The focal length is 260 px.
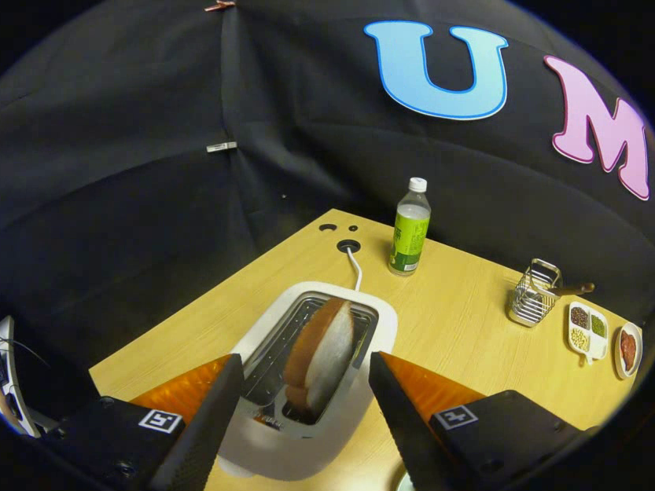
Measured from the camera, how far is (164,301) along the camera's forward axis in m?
0.705

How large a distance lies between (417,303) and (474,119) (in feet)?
1.506

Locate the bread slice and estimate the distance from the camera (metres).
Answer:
(319,361), 0.137 metres

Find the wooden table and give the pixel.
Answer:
(468, 331)

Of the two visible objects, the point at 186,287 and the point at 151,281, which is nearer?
the point at 151,281

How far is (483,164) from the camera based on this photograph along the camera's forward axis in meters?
0.470

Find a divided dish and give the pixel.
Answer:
[587,331]

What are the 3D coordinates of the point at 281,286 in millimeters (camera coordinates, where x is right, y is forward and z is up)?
(-89, 485, -90)

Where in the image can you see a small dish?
(627,349)

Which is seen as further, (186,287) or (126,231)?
(186,287)

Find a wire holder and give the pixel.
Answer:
(533, 296)

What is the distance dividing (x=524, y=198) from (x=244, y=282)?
2.144 ft

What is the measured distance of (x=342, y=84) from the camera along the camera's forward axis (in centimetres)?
53.7

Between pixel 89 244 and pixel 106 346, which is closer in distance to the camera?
pixel 89 244

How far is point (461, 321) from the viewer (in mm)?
384

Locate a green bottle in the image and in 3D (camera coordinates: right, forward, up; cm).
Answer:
(410, 233), at (15.1, 44.9, 2.5)

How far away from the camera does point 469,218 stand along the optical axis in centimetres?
55.8

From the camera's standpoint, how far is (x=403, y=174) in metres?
0.603

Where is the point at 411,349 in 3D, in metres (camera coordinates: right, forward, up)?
(0.129, 0.343, -0.178)

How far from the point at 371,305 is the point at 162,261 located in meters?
0.697

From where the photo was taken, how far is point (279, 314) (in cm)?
22.3

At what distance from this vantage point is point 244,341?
195mm

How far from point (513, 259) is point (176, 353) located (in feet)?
2.498
